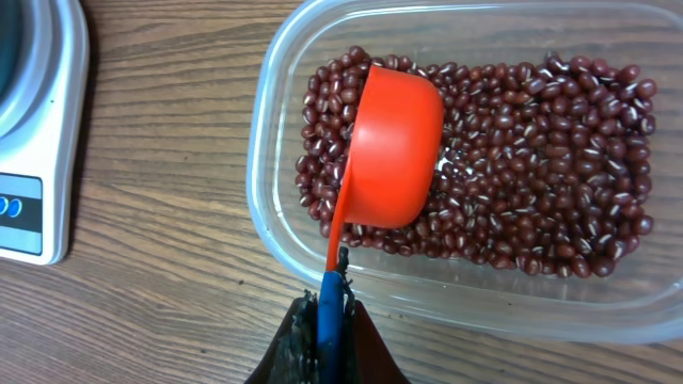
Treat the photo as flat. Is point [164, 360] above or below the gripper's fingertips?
below
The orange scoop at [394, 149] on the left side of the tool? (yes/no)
no
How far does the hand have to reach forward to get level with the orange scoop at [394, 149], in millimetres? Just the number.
39
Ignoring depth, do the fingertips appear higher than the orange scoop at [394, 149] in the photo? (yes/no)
no
